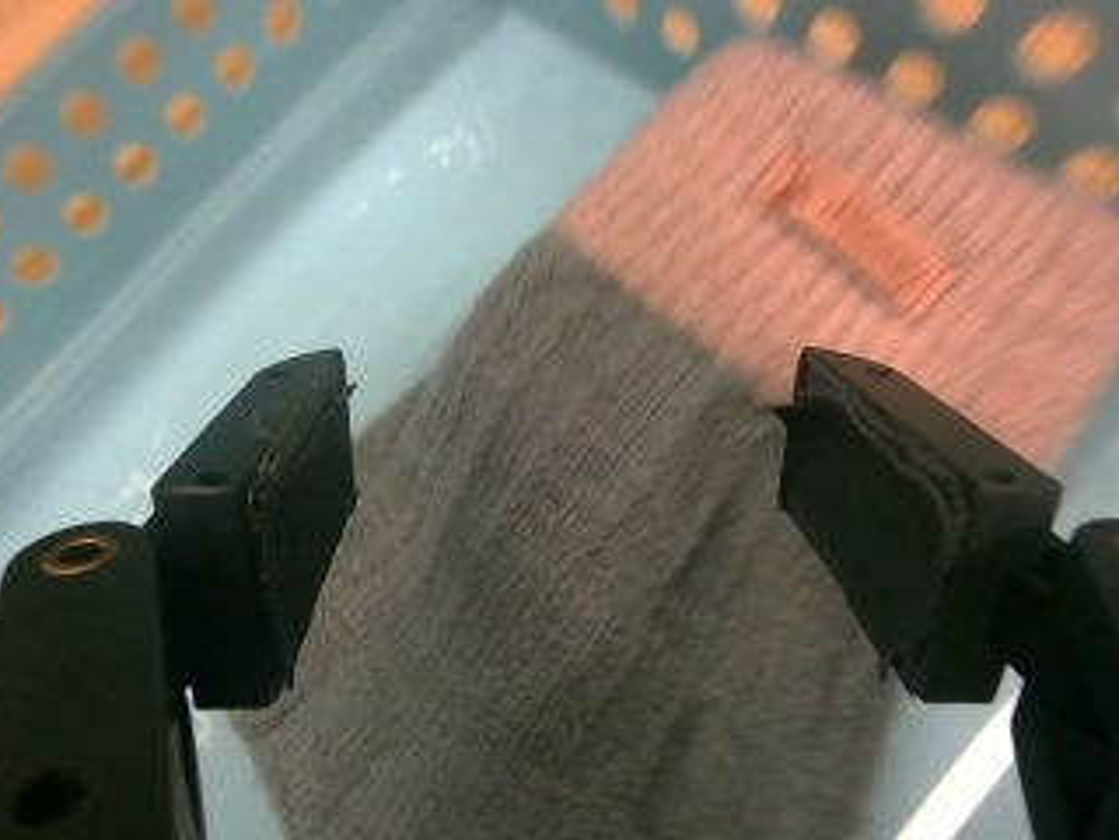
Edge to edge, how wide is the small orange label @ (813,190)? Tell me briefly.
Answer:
1.1 cm
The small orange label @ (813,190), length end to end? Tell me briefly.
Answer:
Somewhere around 3.1 cm.
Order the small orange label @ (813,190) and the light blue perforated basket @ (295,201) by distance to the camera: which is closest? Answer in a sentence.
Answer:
I'd say the small orange label.
